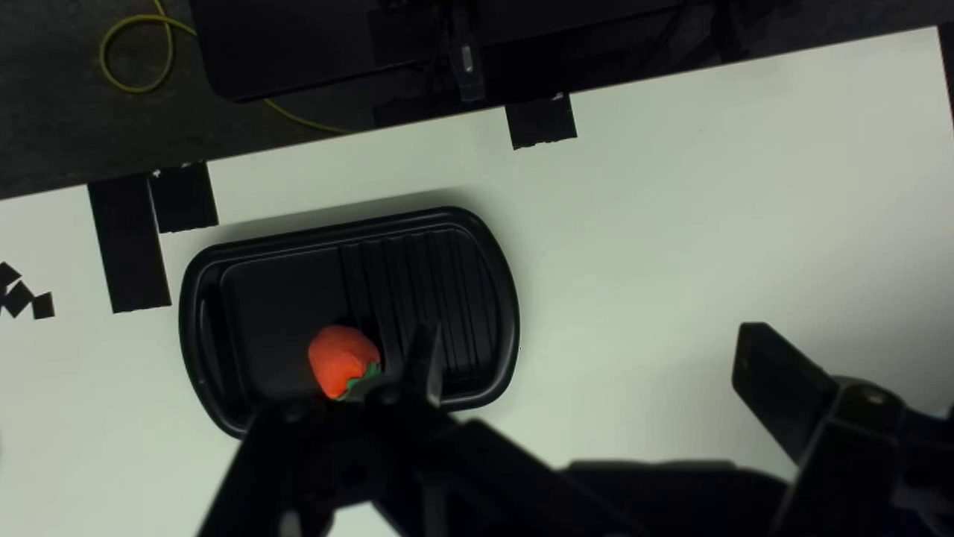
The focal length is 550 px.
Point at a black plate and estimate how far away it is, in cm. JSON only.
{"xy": [378, 274], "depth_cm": 42.6}
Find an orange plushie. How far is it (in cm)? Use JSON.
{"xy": [343, 351], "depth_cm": 39.6}
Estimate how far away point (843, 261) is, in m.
0.417
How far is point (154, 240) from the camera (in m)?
0.439
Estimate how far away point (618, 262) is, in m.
0.425
